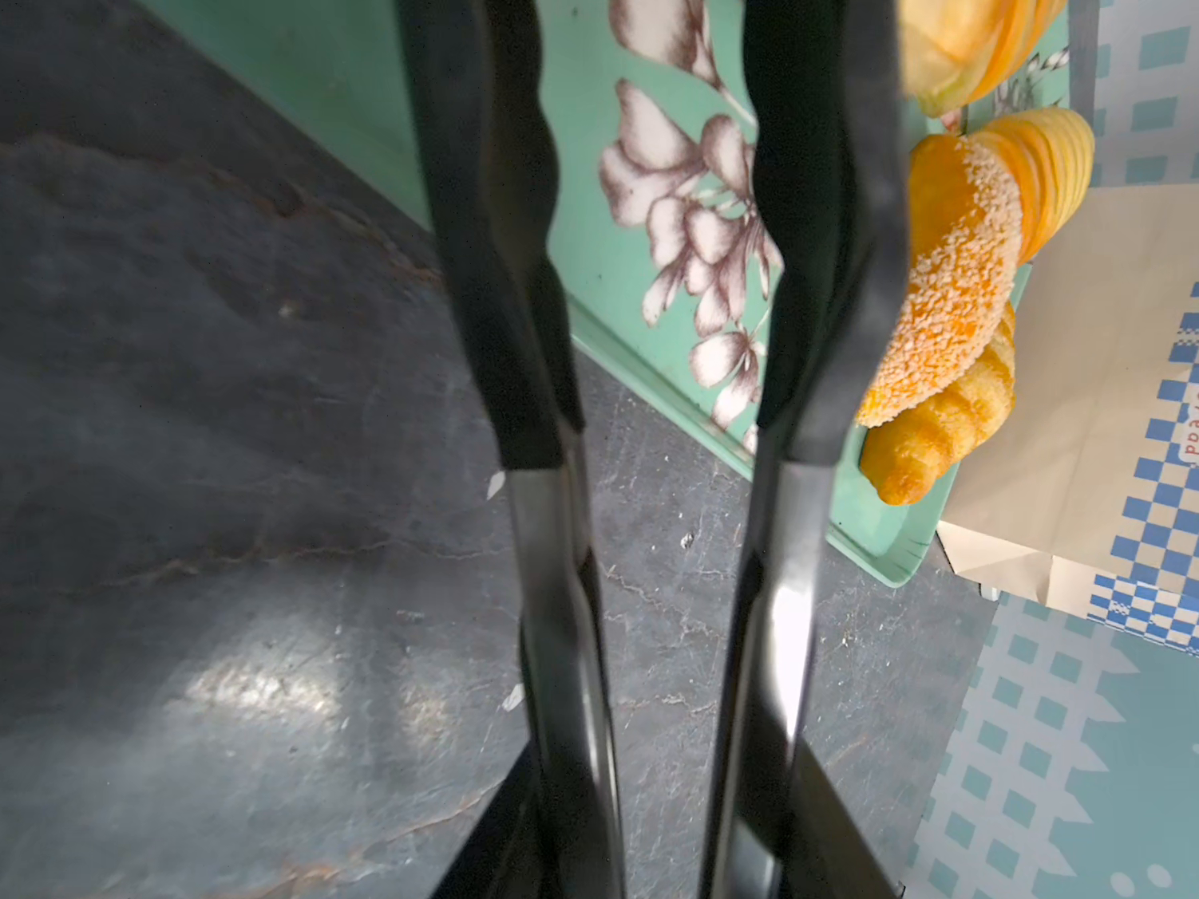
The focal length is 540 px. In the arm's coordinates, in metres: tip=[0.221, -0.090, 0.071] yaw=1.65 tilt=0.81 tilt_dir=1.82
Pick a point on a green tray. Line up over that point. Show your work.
Green tray: at (314, 54)
Going straight down, the gripper lands at: (478, 617)
Offset right in the picture ≈ -0.017 m
Offset up in the picture ≈ 0.108 m
Picture right, in the arm's axes = (cos(yaw), sin(yaw)) = (cos(1.65), sin(1.65)) = (-0.079, 0.997)
Picture up, in the arm's axes = (-sin(yaw), cos(yaw)) = (-0.997, -0.079)
Move = offset right × picture right + offset up × picture up = -0.017 × (-0.079, 0.997) + 0.108 × (-0.997, -0.079) = (-0.106, -0.025) m
Goal = tip + move = (0.221, -0.090) + (-0.106, -0.025) = (0.115, -0.115) m
Length of the move = √((-0.106)² + (-0.025)²) = 0.109 m
Already lined up (within 0.02 m)? 0.109 ≥ 0.02, so no
